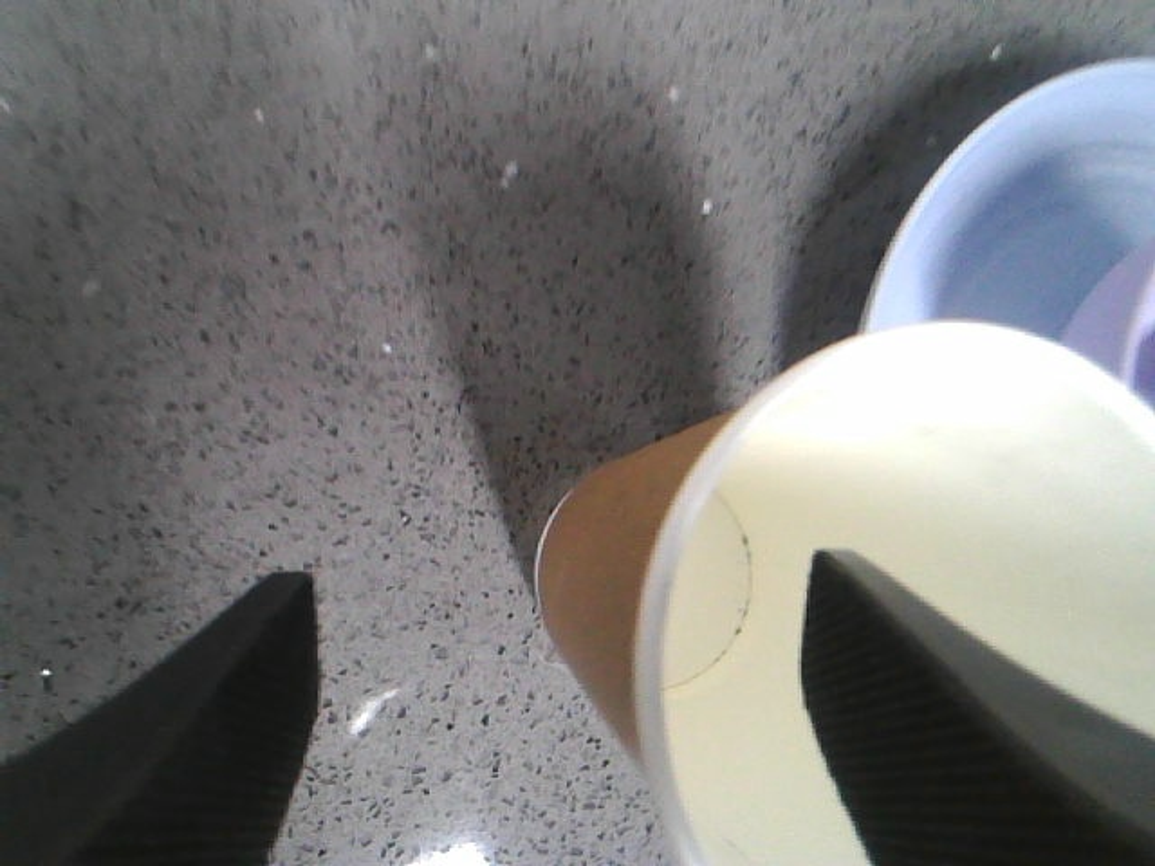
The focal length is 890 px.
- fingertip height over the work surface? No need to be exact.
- Approx. 0.11 m
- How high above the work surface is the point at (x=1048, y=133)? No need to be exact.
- Approx. 0.02 m
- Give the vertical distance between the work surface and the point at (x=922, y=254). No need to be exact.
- Approx. 0.02 m
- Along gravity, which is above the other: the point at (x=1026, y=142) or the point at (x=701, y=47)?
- The point at (x=1026, y=142)
